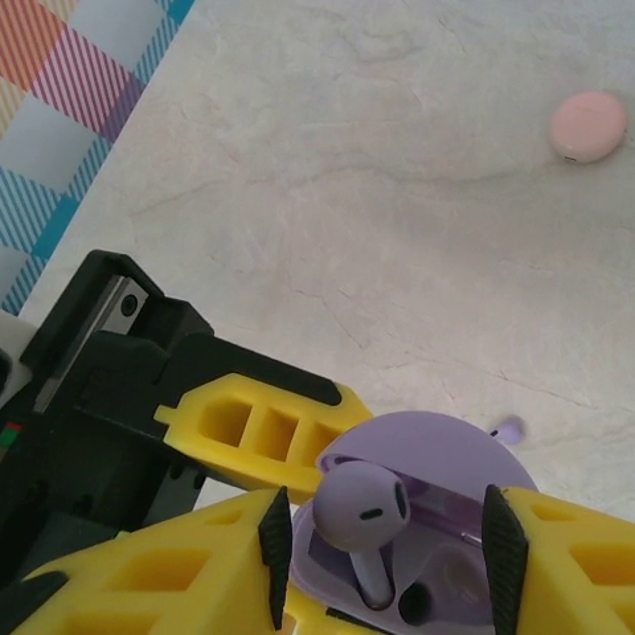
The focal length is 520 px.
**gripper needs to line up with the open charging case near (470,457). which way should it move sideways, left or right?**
right

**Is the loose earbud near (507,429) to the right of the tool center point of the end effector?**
yes

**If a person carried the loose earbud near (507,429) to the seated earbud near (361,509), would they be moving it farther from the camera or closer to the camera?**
closer

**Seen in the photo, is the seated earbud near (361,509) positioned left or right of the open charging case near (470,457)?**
left

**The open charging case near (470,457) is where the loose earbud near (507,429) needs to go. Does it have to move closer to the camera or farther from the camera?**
closer

